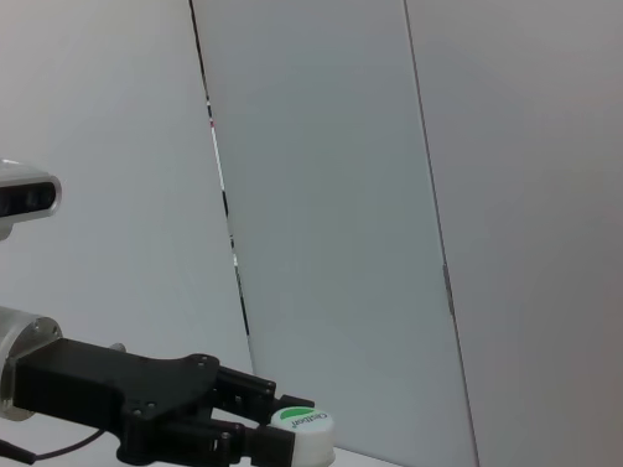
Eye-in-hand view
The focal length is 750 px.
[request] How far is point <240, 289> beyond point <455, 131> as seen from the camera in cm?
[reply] The gap is 36.3cm.
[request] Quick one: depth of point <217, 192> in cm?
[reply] That's 100.2cm.
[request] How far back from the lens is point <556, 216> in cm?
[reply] Maybe 58.2cm.
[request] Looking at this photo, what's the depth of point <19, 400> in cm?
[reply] 39.2cm, roughly.
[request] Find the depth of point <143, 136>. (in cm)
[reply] It's roughly 95.2cm from the lens.
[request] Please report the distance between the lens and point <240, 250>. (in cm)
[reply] Its depth is about 99.6cm.
